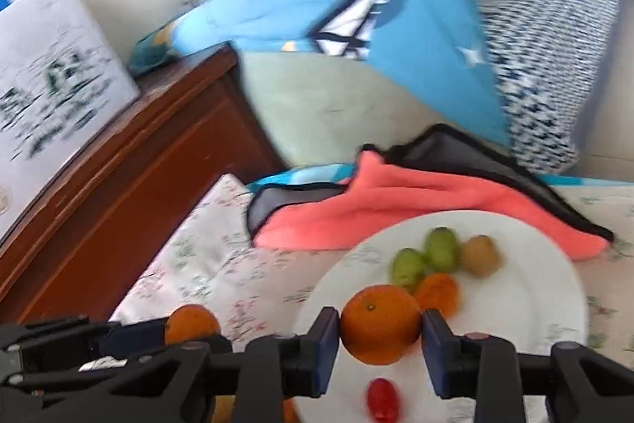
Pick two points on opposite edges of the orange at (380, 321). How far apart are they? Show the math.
True span ≈ 2.9 cm
Edge pixels: (380, 285), (380, 365)
Apparent span = 365 - 285 = 80 px
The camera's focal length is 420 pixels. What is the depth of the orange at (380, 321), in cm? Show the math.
Depth = focal length × true span / apparent span = 420 × 2.9 / 80 = 15.2 cm
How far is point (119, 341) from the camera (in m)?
0.185
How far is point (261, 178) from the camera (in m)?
0.542
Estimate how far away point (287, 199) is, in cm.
41.5
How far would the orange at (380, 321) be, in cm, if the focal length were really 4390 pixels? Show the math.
Depth = focal length × true span / apparent span = 4390 × 2.9 / 80 = 159.1 cm
